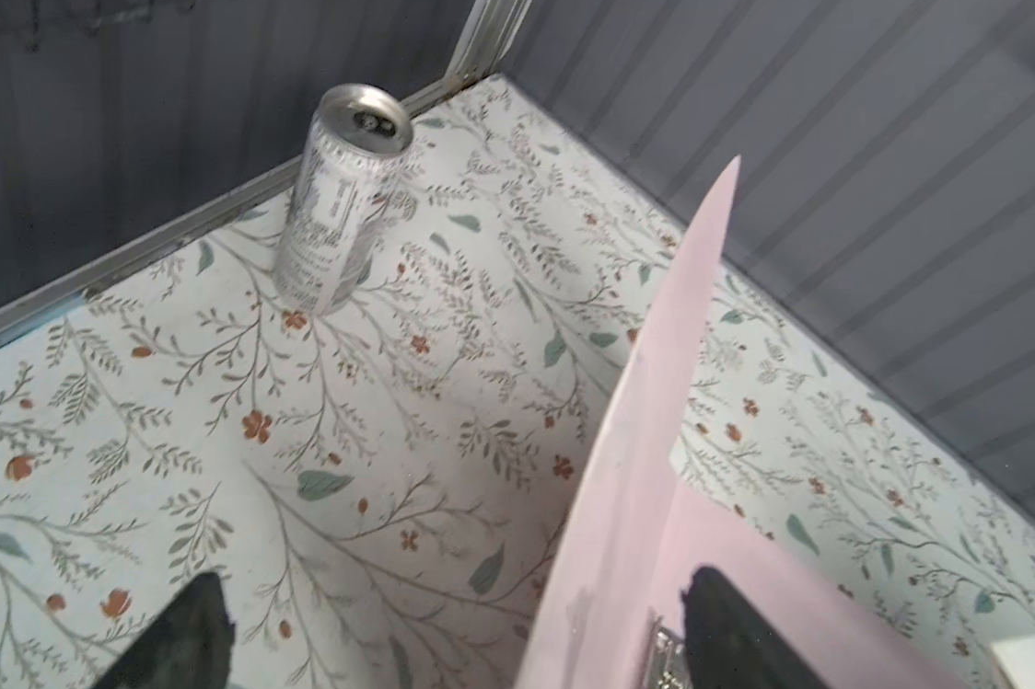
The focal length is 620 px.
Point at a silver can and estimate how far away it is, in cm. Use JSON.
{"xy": [357, 139], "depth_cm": 33.1}
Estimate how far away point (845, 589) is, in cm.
46.0
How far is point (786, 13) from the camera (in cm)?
56.4
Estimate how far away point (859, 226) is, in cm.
60.7
